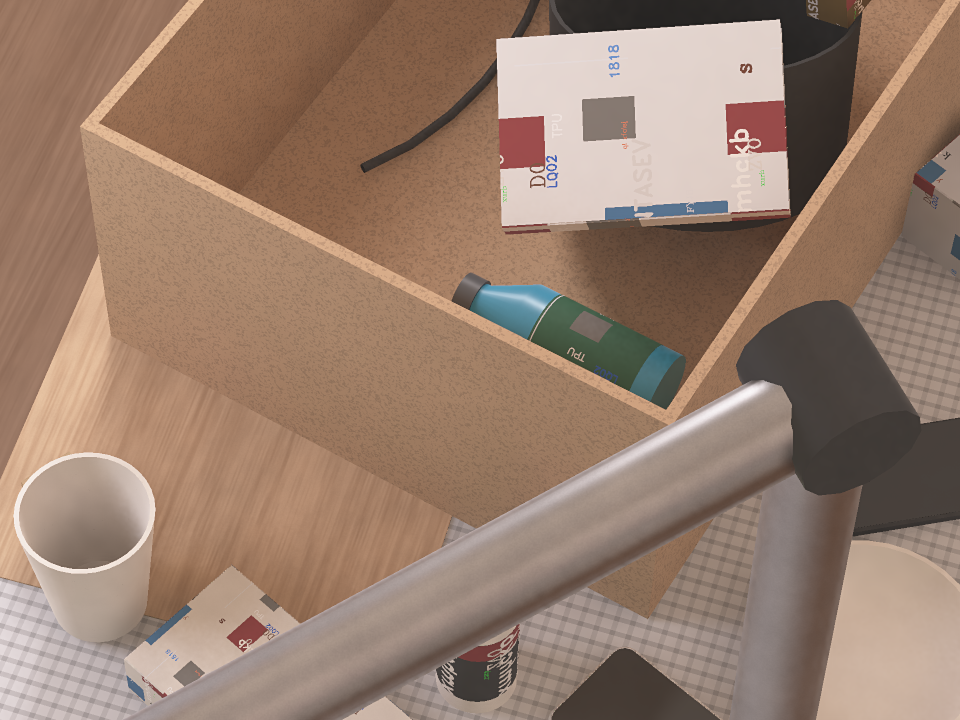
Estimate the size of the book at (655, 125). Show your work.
Actual size ≈ 17.4 cm
Endpoints: (499, 135), (785, 118)
Size in pixels = √((785 - 499)² + (135 - 118)²) = 287 px
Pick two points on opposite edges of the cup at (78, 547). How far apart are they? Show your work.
Actual size ≈ 7.4 cm
Endpoints: (23, 547), (151, 547)
Size in pixels = 151 - 23 = 128 px
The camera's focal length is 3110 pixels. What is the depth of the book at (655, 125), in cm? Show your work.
Depth = focal length · actual size / size in pixels = 3110 · 17.4 / 287 = 188.6 cm
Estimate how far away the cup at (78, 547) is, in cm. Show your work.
Depth = focal length · actual size / size in pixels = 3110 · 7.4 / 128 = 179.8 cm
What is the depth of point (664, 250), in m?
2.06
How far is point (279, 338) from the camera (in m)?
1.90
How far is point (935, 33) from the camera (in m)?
1.89
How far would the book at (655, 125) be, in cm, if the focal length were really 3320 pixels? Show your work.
Depth = focal length · actual size / size in pixels = 3320 · 17.4 / 287 = 201.3 cm
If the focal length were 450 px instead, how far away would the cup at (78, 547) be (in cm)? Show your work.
Depth = focal length · actual size / size in pixels = 450 · 7.4 / 128 = 26.0 cm
